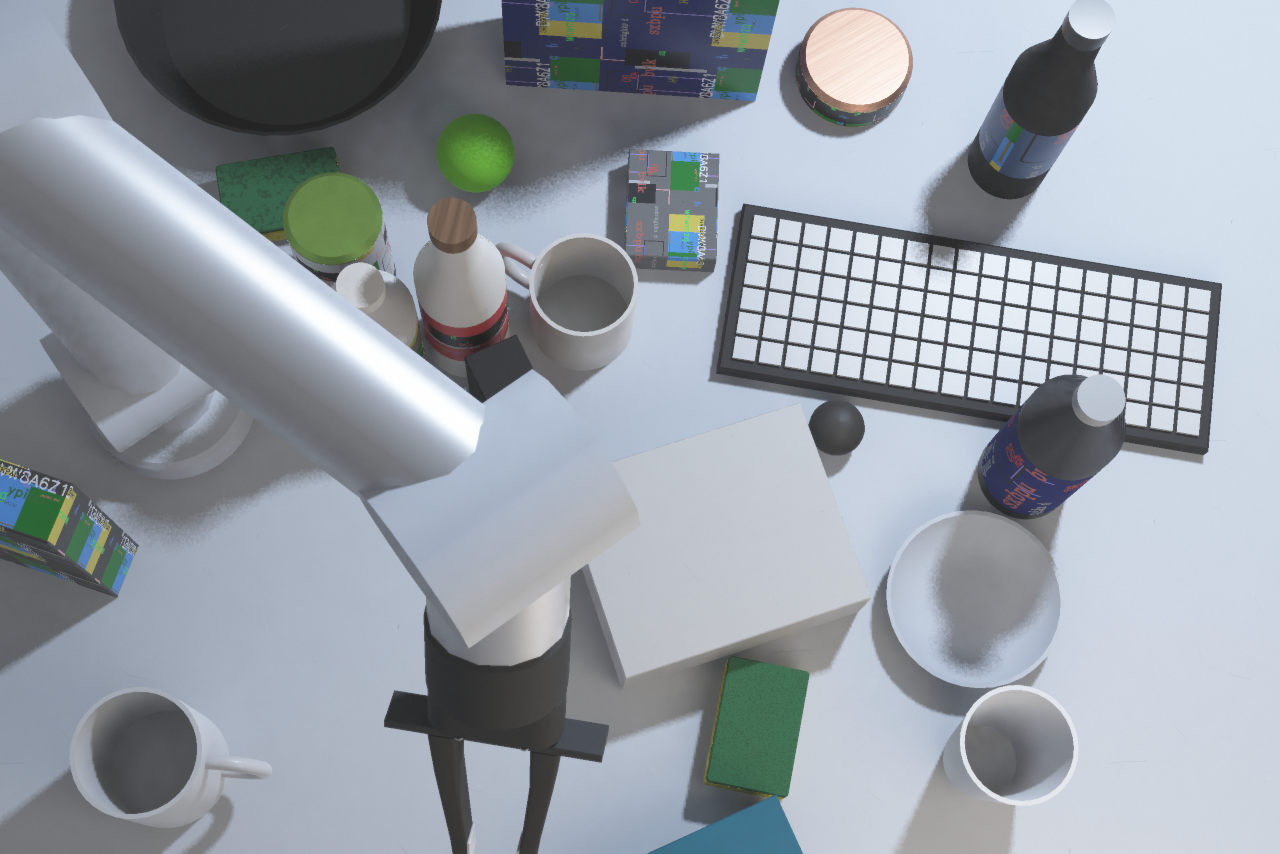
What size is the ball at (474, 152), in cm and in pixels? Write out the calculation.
True size ≈ 5.5 cm
Edge pixels: (447, 125), (502, 180)
Size in pixels = √((502 - 447)² + (180 - 125)²) = 78 px
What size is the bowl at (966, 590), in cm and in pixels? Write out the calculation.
True size ≈ 12.4 cm
Edge pixels: (911, 534), (1039, 663)
Size in pixels = √((1039 - 911)² + (663 - 534)²) = 182 px
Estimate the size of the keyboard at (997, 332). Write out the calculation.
True size ≈ 35.7 cm
Edge pixels: (729, 288), (1214, 369)
Size in pixels = √((1214 - 729)² + (369 - 288)²) = 492 px
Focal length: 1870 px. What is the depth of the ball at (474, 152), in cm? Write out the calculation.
Depth = focal length · true size / size in pixels = 1870 · 5.5 / 78 = 131.9 cm
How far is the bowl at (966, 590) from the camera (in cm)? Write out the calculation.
Depth = focal length · true size / size in pixels = 1870 · 12.4 / 182 = 127.4 cm
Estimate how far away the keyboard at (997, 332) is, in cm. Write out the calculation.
Depth = focal length · true size / size in pixels = 1870 · 35.7 / 492 = 135.7 cm
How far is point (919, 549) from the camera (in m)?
1.316
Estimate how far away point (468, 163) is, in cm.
133.8
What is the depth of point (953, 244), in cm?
137.7
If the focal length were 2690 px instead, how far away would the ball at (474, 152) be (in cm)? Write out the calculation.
Depth = focal length · true size / size in pixels = 2690 · 5.5 / 78 = 189.7 cm
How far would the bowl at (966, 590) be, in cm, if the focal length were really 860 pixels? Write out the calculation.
Depth = focal length · true size / size in pixels = 860 · 12.4 / 182 = 58.6 cm
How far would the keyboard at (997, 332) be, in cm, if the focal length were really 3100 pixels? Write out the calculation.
Depth = focal length · true size / size in pixels = 3100 · 35.7 / 492 = 224.9 cm
